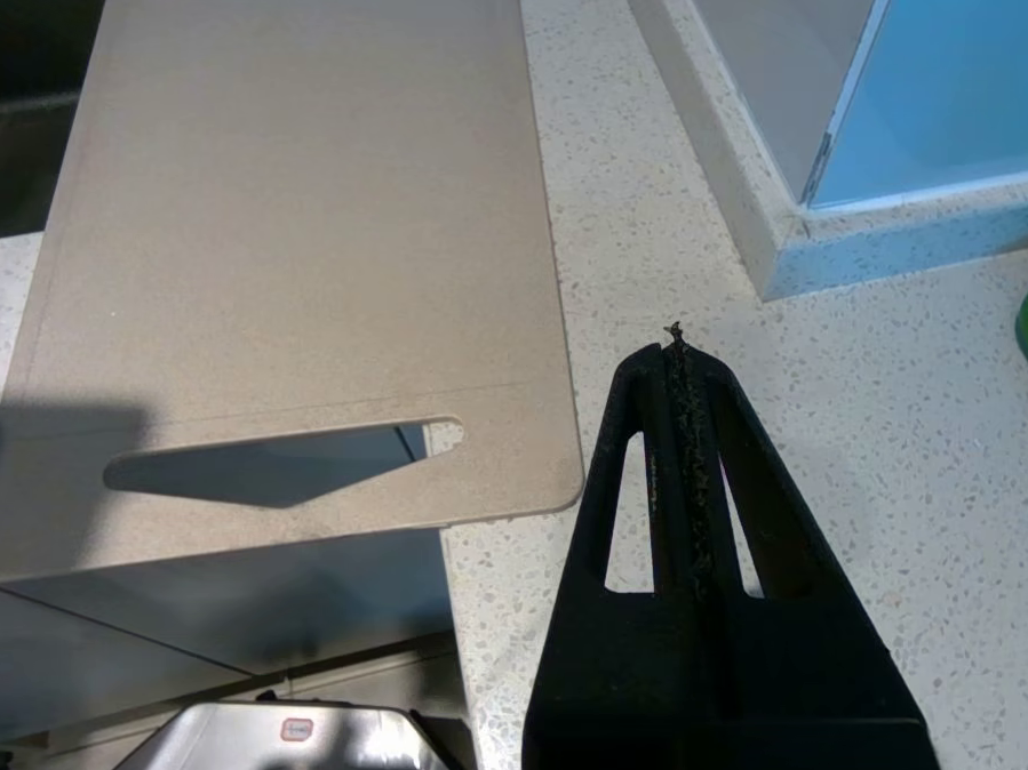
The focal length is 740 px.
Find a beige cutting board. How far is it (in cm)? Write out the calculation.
Pixel: (296, 286)
Opposite edges: (32, 287), (547, 222)
Span in the image = √((547 − 32)² + (287 − 222)²) = 519 px
Physical span ≈ 26.0 cm
Depth = focal length × physical span / span in the image = 740 × 26.0 / 519 = 37.1 cm
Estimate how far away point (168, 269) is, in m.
0.370
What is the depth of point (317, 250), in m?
0.376
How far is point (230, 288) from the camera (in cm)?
36.4
